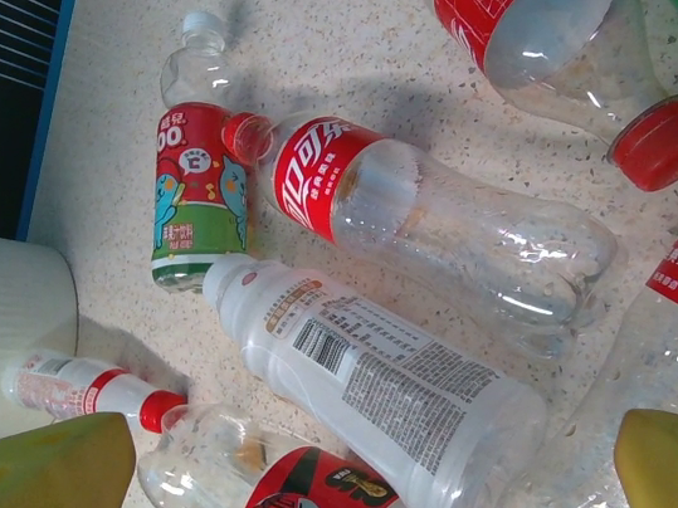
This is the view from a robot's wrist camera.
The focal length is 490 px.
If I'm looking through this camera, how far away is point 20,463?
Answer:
2.8 inches
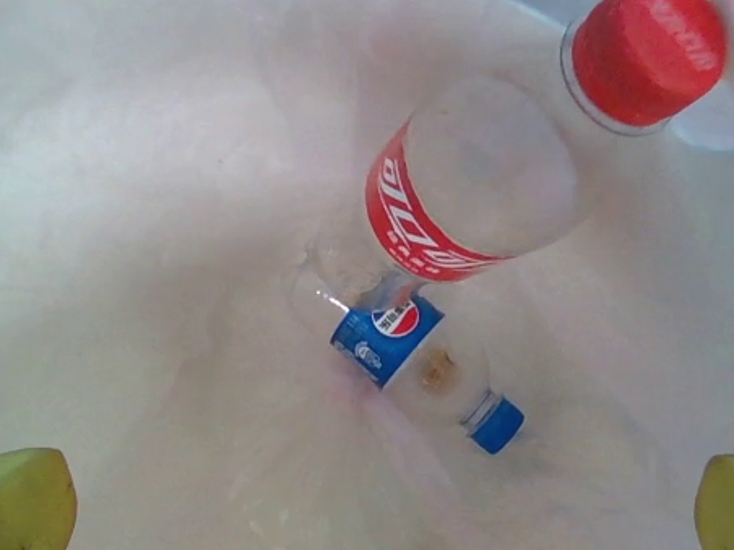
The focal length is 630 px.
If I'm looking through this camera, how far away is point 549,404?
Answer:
15.7 inches
